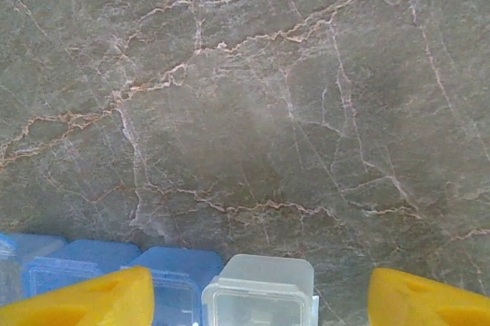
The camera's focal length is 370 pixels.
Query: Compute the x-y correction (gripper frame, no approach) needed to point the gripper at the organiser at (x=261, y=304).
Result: left by 0.000 m, then down by 0.002 m
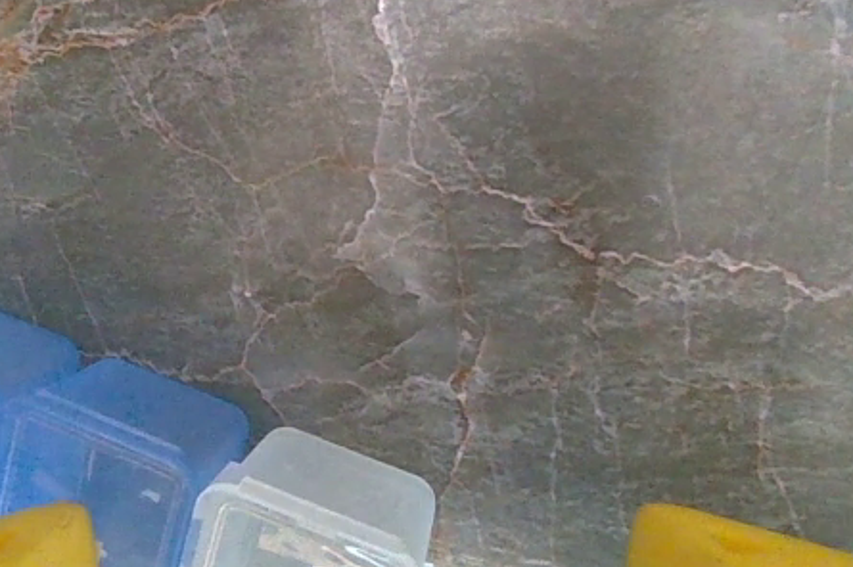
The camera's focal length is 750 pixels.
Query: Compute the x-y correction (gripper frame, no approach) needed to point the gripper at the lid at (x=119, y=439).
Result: left by 0.031 m, then up by 0.011 m
